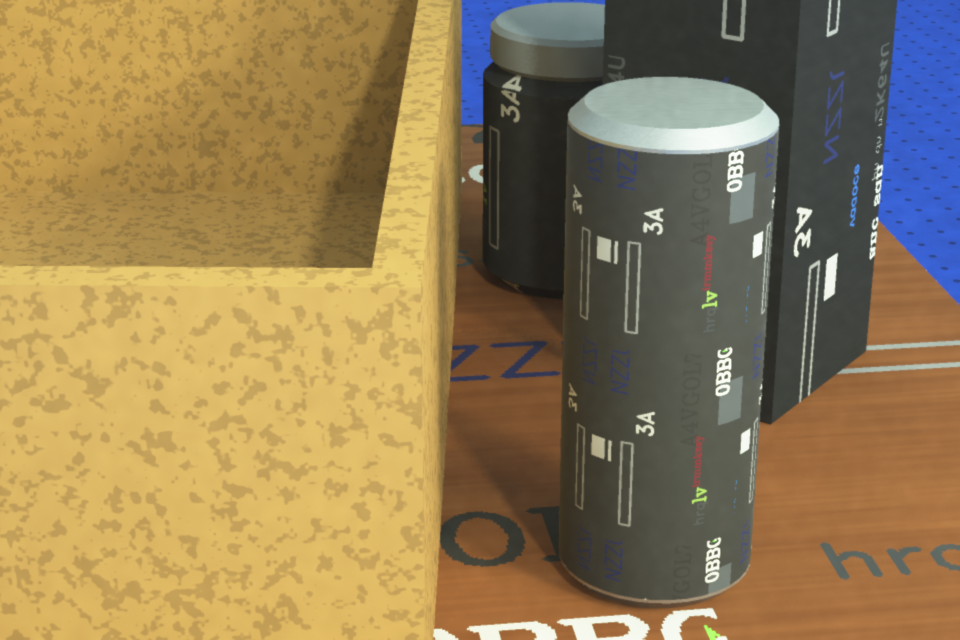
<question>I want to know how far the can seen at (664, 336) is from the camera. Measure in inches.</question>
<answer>18.9 in.</answer>
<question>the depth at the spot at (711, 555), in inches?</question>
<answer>20.0 in.</answer>
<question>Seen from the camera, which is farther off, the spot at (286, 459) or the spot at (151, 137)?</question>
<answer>The spot at (151, 137).</answer>
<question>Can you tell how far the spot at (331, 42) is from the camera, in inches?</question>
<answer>31.0 in.</answer>
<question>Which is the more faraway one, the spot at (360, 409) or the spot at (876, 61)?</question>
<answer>The spot at (876, 61).</answer>
